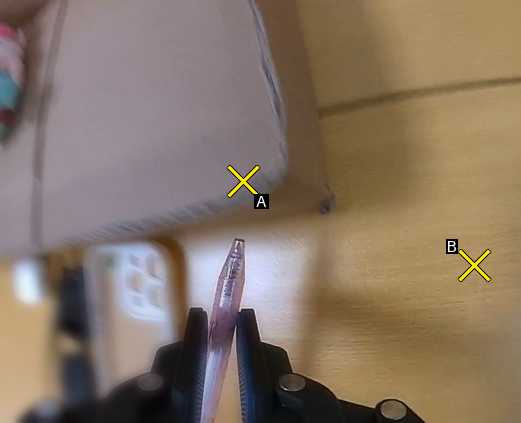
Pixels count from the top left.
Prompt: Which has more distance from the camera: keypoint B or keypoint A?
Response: Keypoint A.

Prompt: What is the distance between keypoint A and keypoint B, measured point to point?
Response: Roughly 0.128 meters.

